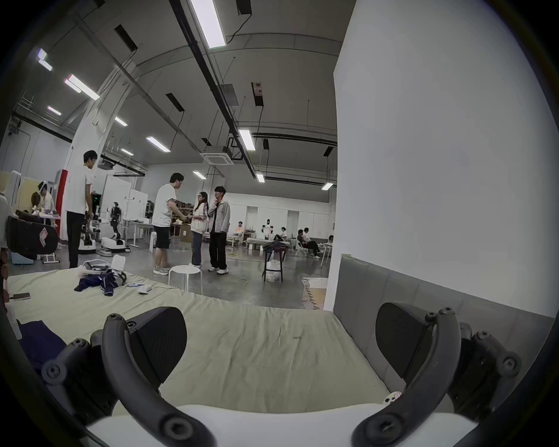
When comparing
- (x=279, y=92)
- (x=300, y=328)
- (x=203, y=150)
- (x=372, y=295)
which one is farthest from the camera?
(x=203, y=150)

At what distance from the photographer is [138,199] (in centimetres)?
460.9

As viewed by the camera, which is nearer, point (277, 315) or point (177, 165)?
point (277, 315)

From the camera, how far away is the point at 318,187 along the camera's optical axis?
9.097 metres

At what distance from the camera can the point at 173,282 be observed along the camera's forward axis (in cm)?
217.8

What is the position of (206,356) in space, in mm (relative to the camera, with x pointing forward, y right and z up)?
(449, -264, -480)

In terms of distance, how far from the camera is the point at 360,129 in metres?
1.015

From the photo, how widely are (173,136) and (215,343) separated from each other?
31.791ft

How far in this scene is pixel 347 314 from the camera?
760 mm

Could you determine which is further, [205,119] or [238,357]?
[205,119]

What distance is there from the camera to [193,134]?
7105mm

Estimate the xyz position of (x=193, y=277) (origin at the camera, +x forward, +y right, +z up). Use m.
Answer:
(2.657, -1.529, -0.952)

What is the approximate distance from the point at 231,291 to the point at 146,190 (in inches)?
436.59

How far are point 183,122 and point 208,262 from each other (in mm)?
6529

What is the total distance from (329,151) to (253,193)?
15.396 feet

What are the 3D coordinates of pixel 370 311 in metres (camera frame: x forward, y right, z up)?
(0.566, 0.372, -0.363)

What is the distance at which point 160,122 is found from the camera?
18.423 feet

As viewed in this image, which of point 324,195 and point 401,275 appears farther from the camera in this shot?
point 324,195

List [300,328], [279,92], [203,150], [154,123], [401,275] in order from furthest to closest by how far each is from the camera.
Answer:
[203,150], [154,123], [279,92], [300,328], [401,275]

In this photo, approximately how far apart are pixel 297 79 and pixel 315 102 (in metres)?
1.198

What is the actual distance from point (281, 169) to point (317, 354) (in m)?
10.400

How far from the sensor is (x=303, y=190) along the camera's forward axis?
29.737ft

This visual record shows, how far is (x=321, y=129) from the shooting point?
621.9 centimetres
